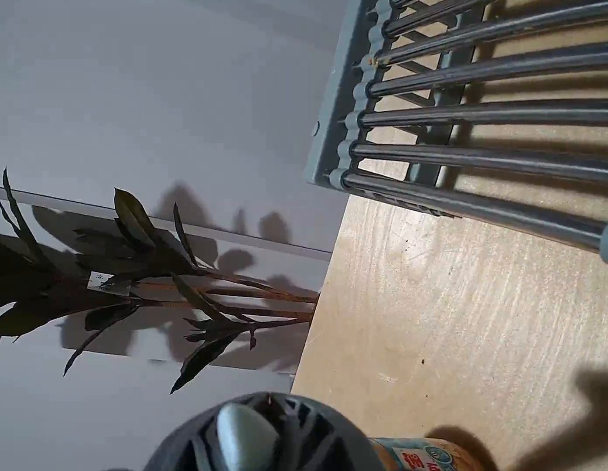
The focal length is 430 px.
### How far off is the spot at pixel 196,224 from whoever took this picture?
165.5 centimetres

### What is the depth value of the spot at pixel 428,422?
25.5 centimetres

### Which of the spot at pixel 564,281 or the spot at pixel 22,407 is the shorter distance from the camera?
The spot at pixel 564,281

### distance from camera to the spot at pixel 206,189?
164.0 centimetres

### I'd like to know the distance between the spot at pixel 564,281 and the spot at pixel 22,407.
197.9 centimetres

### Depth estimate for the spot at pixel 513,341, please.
21.6 centimetres

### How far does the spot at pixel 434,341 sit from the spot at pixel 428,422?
5.1 centimetres

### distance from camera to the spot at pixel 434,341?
26.9 centimetres

